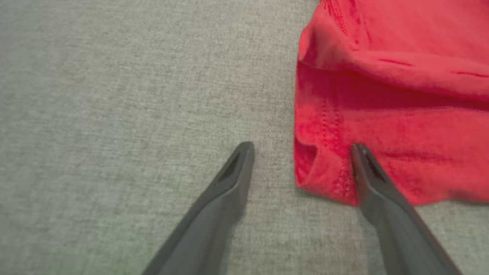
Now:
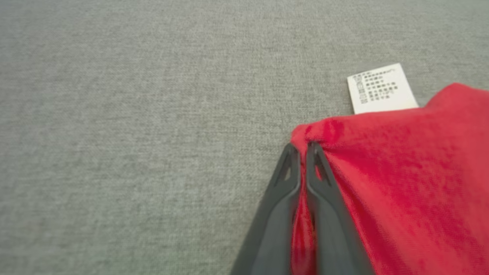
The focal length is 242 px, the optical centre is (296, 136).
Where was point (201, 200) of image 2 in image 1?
[200, 3]
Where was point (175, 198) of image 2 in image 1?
[187, 0]
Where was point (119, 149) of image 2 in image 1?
out of view
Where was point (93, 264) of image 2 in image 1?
[139, 13]
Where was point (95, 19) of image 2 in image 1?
out of view
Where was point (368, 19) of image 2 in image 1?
out of view
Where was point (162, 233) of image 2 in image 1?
[177, 9]
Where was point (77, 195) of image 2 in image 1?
out of view
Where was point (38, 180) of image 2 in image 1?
out of view
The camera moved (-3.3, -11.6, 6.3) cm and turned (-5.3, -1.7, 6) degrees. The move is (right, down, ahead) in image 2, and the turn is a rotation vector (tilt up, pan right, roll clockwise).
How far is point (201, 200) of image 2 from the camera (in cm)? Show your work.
Match in image 1: (200, 3)
Lens distortion: small
With the camera's turn undone = (200, 3) rotated by (5.3, 1.7, -6) degrees = (188, -15)
Disparity in y = -15 - 200 = -215 px
Pixels from centre = -15 - 136 = -151 px
Depth = (focal length × move down - pixels from centre × move ahead) / disparity = (242 × (-11.6) - (-151) × 6.3) / (-215) = (-2807.2 - (-951.3)) / (-215) = -1855.9 / (-215) = 8.6 cm
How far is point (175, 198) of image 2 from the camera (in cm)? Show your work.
Match in image 1: (187, 0)
Lens distortion: small
With the camera's turn undone = (187, 0) rotated by (5.3, 1.7, -6) degrees = (174, -16)
Disparity in y = -16 - 198 = -214 px
Pixels from centre = -16 - 136 = -152 px
Depth = (focal length × move down - pixels from centre × move ahead) / disparity = (242 × (-11.6) - (-152) × 6.3) / (-214) = (-2807.2 - (-957.6)) / (-214) = -1849.6 / (-214) = 8.6 cm
